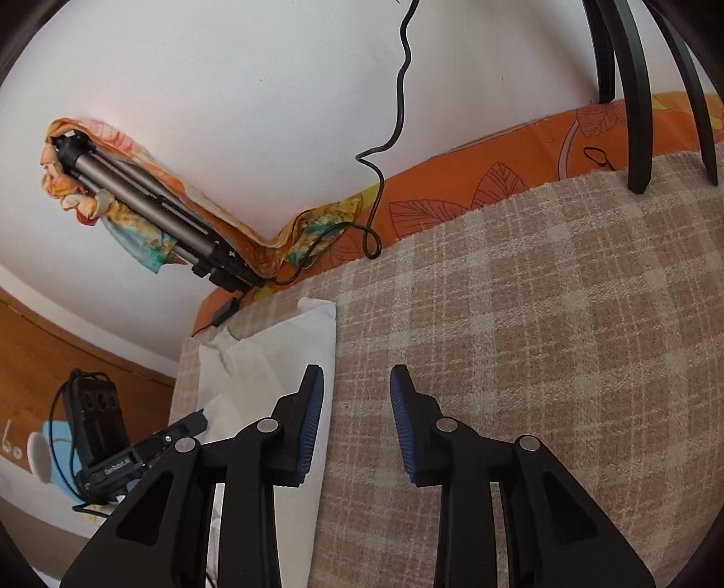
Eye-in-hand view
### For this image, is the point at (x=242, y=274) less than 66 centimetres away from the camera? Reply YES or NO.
YES

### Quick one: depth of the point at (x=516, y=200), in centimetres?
13.7 centimetres

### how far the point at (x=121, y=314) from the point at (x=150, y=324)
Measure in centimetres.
13.3 centimetres

